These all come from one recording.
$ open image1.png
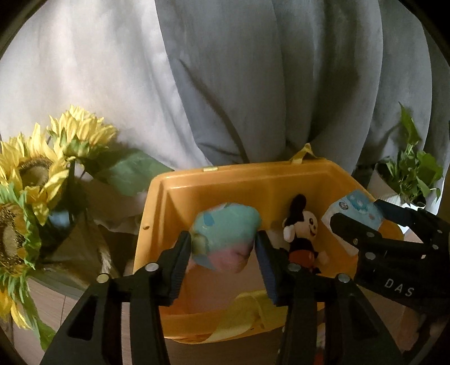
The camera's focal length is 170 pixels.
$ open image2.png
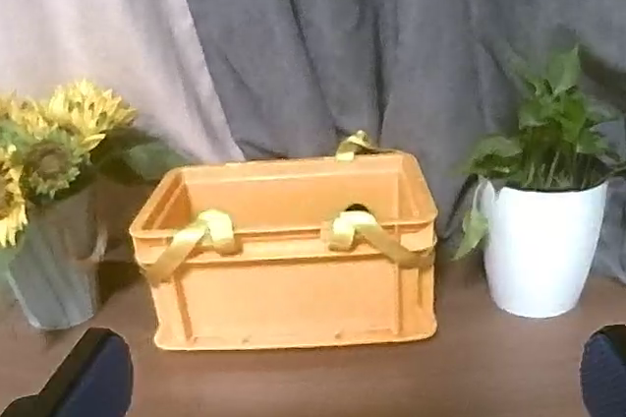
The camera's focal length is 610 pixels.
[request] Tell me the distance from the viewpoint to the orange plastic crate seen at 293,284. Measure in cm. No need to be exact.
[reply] 57 cm
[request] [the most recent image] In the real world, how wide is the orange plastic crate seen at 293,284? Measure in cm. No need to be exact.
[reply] 29 cm
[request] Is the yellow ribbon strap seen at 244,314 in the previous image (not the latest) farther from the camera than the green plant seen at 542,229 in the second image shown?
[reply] No
